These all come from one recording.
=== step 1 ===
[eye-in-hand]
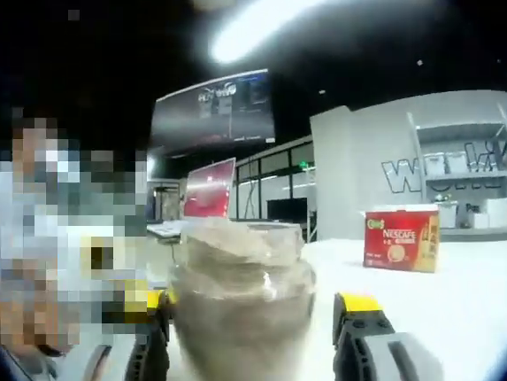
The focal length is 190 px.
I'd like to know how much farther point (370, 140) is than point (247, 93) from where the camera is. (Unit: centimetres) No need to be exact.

about 163 centimetres

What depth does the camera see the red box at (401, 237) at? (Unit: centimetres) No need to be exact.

about 39 centimetres

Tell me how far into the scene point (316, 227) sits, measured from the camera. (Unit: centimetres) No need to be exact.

about 268 centimetres

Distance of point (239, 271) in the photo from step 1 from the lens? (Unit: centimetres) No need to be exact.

about 7 centimetres

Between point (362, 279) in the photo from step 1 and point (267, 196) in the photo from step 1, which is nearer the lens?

point (362, 279) in the photo from step 1

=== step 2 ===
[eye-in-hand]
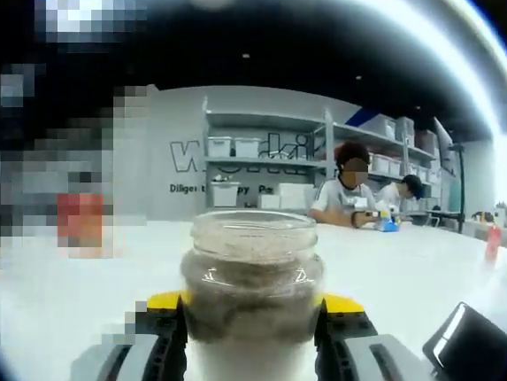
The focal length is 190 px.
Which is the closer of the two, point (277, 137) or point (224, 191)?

point (224, 191)

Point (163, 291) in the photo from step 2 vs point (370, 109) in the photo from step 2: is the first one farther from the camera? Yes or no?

no

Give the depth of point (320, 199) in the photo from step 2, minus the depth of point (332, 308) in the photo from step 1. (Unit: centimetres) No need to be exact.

89 centimetres

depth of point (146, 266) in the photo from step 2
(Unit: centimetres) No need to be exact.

about 36 centimetres

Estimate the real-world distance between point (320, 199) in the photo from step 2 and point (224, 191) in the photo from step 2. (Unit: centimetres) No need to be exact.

about 114 centimetres

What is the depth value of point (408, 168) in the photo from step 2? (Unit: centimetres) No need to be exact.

about 214 centimetres

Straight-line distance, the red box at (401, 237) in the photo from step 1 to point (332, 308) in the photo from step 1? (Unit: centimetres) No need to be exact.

about 31 centimetres

